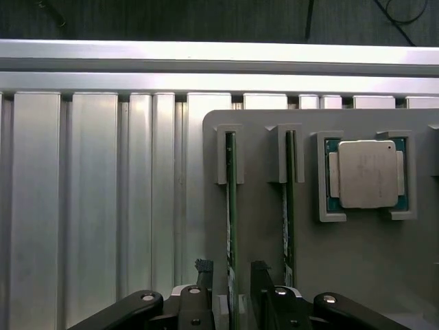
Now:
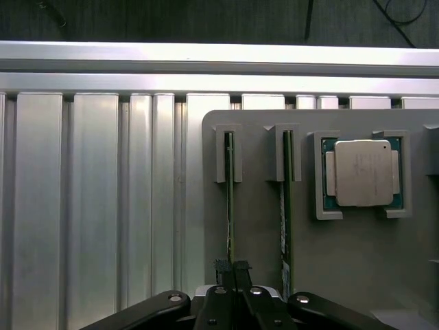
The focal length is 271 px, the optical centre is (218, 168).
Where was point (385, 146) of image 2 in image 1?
[390, 147]
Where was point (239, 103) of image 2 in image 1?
[241, 103]
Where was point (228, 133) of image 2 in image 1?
[229, 133]
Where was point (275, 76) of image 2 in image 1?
[277, 75]
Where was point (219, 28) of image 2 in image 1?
[220, 28]
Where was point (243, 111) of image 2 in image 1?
[244, 110]
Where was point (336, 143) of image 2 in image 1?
[339, 143]
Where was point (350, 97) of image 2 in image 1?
[354, 96]
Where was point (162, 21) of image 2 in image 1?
[162, 21]
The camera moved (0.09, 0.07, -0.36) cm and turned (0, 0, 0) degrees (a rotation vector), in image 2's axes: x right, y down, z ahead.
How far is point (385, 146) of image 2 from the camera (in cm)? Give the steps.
Match in image 1: (390, 147)
Lens distortion: small
With the camera's turn undone = (390, 147) rotated by (0, 0, 0) degrees = (390, 147)
Parallax in x = 390 - 385 = 5 px, too small to triangulate
Estimated depth ~ 17.5 cm
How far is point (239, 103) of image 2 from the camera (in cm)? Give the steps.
Match in image 1: (241, 103)
Lens distortion: small
With the camera's turn undone = (241, 103) rotated by (0, 0, 0) degrees = (241, 103)
Parallax in x = 241 - 239 = 2 px, too small to triangulate
Estimated depth ~ 19.9 cm
